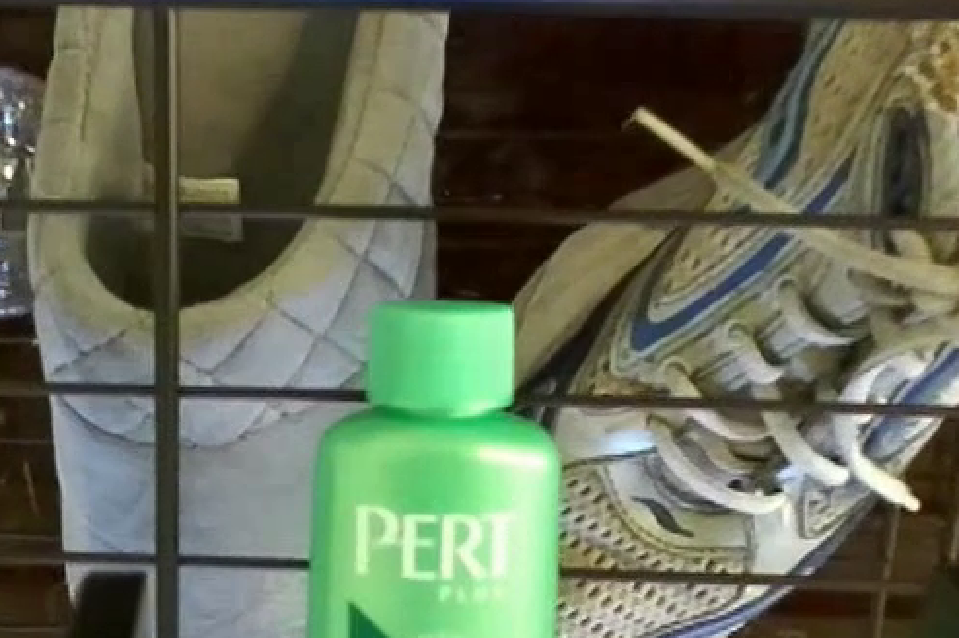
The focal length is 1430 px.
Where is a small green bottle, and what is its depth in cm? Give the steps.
Position in the image: (430, 586)
Endpoints: (311, 607), (556, 615)
Span in pixels = √((556 − 311)² + (615 − 607)²) = 245 px
True span ≈ 3.8 cm
Depth = focal length × true span / span in pixels = 1430 × 3.8 / 245 = 22.2 cm
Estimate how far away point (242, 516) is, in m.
0.339
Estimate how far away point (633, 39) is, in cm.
50.8
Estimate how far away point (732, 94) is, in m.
0.513
